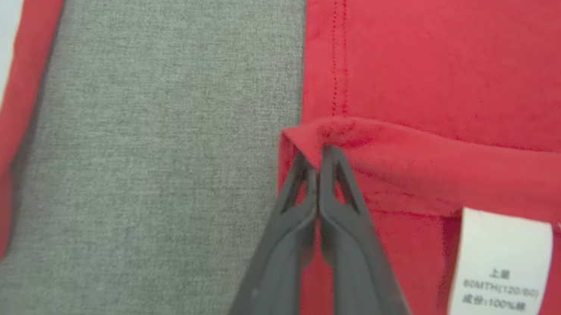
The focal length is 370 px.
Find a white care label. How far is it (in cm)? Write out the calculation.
Location: (500, 266)
Endpoints: (457, 263), (547, 277)
Span in the image = √((547 - 457)² + (277 - 263)²) = 91 px
True span ≈ 2.5 cm
Depth = focal length · true span / span in the image = 370 · 2.5 / 91 = 10.2 cm
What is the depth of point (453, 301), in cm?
10.1
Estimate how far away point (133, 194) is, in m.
0.124
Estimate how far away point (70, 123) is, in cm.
13.2
